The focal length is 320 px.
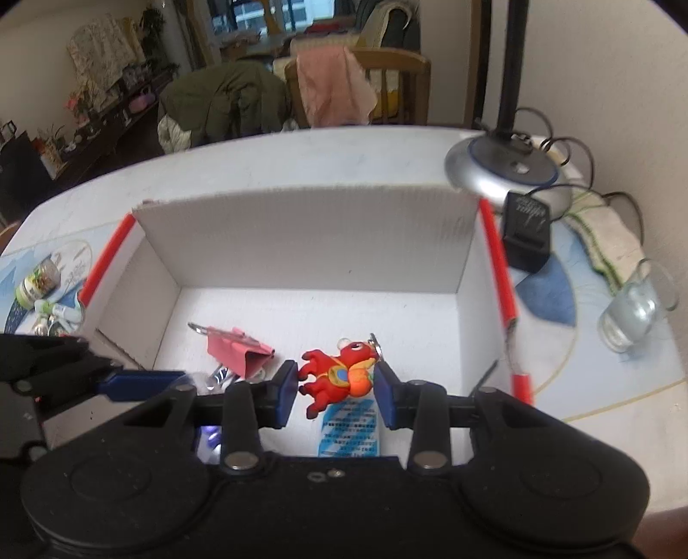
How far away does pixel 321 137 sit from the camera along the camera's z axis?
0.461 m

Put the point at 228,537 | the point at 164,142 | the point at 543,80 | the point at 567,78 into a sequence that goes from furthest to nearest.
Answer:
the point at 164,142, the point at 543,80, the point at 567,78, the point at 228,537

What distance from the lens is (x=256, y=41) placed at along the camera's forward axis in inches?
106.22

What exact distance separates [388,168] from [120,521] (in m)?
0.426

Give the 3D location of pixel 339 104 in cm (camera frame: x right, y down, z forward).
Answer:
(0.7, -60.0, 89.0)

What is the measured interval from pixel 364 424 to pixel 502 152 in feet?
1.195

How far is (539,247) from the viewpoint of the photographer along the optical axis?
0.247 m

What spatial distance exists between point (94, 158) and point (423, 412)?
339.8 centimetres

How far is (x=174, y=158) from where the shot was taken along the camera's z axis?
501mm

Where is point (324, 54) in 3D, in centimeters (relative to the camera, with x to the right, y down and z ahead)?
(-3.8, -72.1, 76.9)

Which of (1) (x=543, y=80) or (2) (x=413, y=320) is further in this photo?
(1) (x=543, y=80)

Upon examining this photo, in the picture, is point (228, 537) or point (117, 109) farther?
point (117, 109)

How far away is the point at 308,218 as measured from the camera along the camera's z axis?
22.4 cm

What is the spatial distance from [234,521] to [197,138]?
1.347 meters

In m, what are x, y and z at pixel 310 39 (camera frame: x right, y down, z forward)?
(-0.200, -1.899, 1.832)

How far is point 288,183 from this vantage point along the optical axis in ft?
1.293

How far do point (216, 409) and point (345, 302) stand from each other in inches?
7.96

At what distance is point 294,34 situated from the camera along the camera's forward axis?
2.905 meters

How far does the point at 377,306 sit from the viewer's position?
0.888 ft

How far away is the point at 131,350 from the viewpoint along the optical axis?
22.8 cm

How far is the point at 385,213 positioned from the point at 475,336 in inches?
4.05

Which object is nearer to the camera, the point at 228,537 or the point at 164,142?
the point at 228,537

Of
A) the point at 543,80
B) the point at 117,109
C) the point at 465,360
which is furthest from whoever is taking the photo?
the point at 117,109
